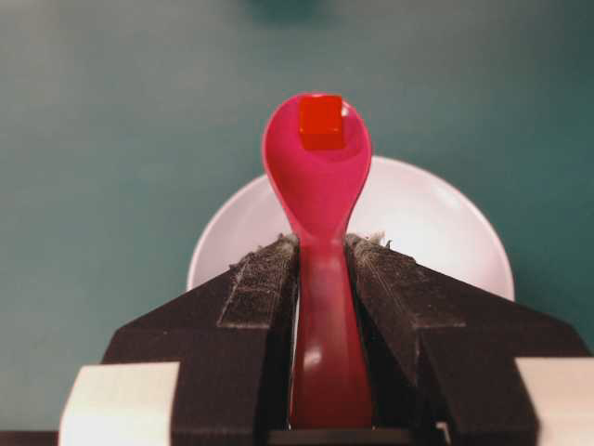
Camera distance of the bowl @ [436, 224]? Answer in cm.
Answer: approximately 32.6 cm
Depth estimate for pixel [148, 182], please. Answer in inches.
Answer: approximately 16.6 in
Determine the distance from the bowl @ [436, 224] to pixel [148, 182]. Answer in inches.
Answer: approximately 8.0 in
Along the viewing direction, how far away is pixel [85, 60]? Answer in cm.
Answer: approximately 50.3 cm
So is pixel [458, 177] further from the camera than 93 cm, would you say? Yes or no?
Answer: no
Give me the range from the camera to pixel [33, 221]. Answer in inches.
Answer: approximately 16.0 in
